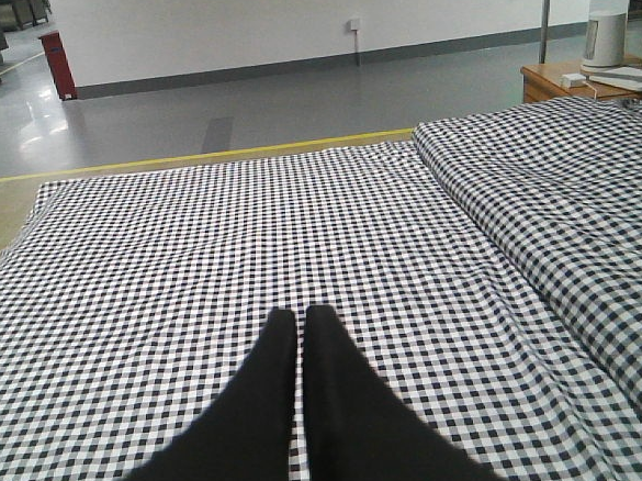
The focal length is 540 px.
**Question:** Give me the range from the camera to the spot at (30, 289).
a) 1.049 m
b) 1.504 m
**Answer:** a

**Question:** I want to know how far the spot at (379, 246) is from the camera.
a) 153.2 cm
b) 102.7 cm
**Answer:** b

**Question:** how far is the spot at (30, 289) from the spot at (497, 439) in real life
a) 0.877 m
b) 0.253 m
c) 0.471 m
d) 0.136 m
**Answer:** a

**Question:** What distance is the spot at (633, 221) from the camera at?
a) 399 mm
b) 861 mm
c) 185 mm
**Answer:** b

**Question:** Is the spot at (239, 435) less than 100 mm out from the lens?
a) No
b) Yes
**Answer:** b

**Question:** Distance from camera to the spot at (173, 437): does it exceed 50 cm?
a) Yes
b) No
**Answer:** a

